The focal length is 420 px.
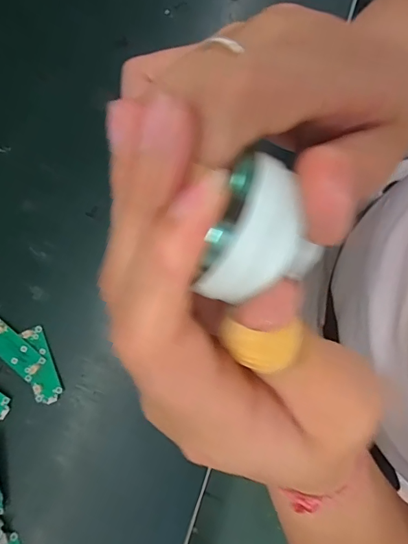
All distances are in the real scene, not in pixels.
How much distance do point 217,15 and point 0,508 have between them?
0.390 metres

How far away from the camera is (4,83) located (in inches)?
12.28

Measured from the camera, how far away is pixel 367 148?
0.123 m

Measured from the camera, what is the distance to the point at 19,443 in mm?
299

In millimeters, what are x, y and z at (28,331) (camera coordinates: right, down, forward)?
(-125, 40, 293)

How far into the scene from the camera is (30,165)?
304mm

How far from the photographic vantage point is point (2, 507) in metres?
0.287

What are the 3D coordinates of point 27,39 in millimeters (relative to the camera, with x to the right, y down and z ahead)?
(-149, -196, 318)

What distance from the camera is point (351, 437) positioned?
11.7 centimetres

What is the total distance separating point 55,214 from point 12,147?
0.066 m

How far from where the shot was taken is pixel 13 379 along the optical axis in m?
0.295

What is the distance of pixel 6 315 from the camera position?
0.967 ft

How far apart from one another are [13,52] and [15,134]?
74 mm

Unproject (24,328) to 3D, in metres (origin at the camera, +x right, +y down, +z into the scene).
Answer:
(-0.128, 0.038, 0.293)

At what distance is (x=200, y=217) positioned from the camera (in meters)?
0.086
